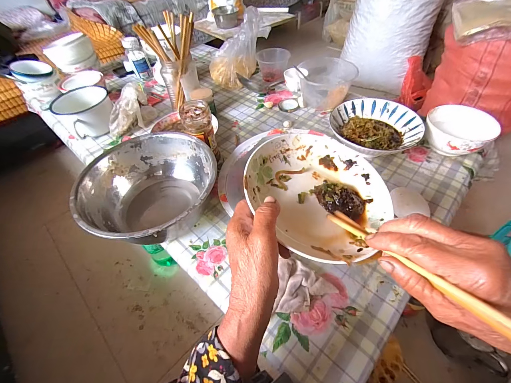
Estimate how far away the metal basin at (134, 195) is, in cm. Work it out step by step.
Edge pixels: (72, 187), (213, 186)
True span ≈ 27.8 cm
Apparent span = √((213 − 72)² + (187 − 186)²) = 141 px
Focal length ≈ 240 px
Depth = focal length × true span / apparent span = 240 × 27.8 / 141 = 47.3 cm
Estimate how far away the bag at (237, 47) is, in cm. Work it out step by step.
Edge pixels: (260, 16), (215, 83)
True span ≈ 25.9 cm
Apparent span = √((260 − 215)² + (83 − 16)²) = 81 px
Depth = focal length × true span / apparent span = 240 × 25.9 / 81 = 76.7 cm
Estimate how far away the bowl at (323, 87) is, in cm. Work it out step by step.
Edge pixels: (296, 69), (358, 69)
True span ≈ 18.1 cm
Apparent span = 358 − 296 = 62 px
Depth = focal length × true span / apparent span = 240 × 18.1 / 62 = 70.1 cm
